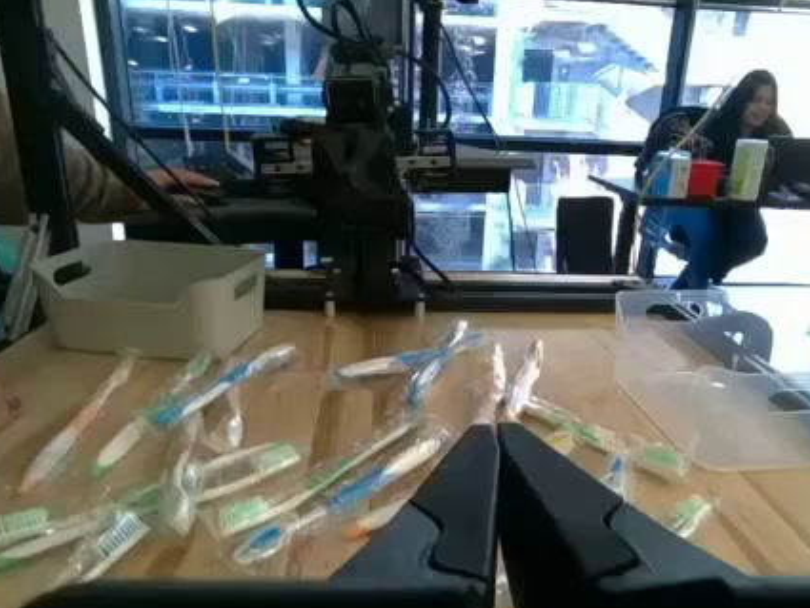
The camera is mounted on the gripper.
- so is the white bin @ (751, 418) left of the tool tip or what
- no
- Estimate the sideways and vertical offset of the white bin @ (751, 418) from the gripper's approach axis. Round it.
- right 8 in, then down 6 in
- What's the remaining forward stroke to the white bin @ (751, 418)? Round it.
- approx. 11 in
